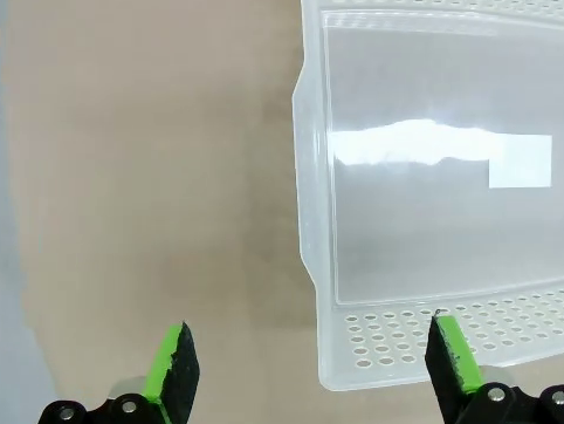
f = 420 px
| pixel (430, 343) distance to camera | 0.127m |
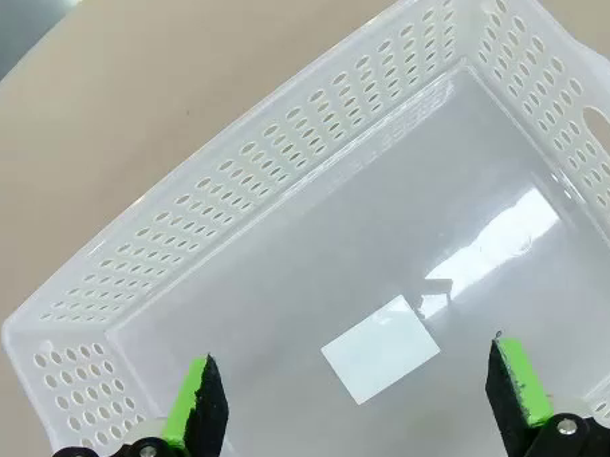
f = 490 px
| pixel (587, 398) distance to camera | 0.211m |
